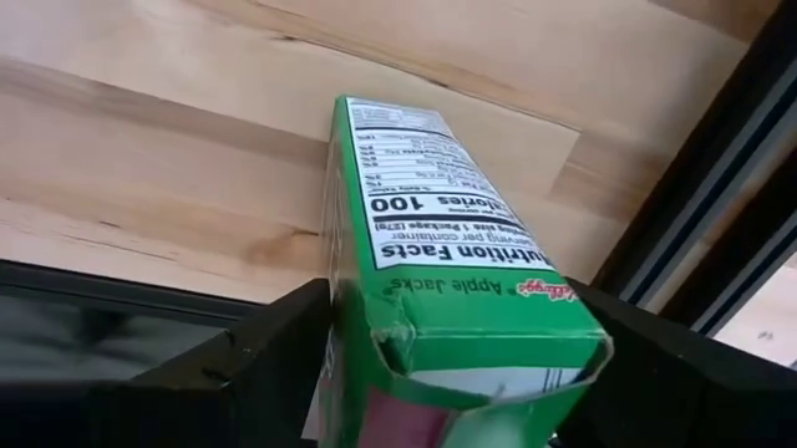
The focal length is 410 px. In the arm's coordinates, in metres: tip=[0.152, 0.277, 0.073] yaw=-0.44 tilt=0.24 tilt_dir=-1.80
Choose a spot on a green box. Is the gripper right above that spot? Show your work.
Green box: at (468, 347)
Where the gripper would land: (419, 156)
Error right in the picture ~ -0.003 m
Error up in the picture ~ 0.026 m, after correcting for the viewing angle (in raw pixels, the point is below the landing spot)
Picture right, in the arm's axes = (cos(yaw), sin(yaw)) = (cos(-0.44), sin(-0.44)) = (0.905, -0.426)
Picture up, in the arm's axes = (-sin(yaw), cos(yaw)) = (0.426, 0.905)
Move = error right * picture right + error up * picture up = -0.003 * (0.905, -0.426) + 0.026 * (0.426, 0.905) = (0.008, 0.025) m
New position = tip + move = (0.152, 0.277) + (0.008, 0.025) = (0.160, 0.302) m
Length of the move = sqrt(0.008**2 + 0.025**2) = 0.026 m
Lined up (within 0.02 m)? 0.026 >= 0.02, so no
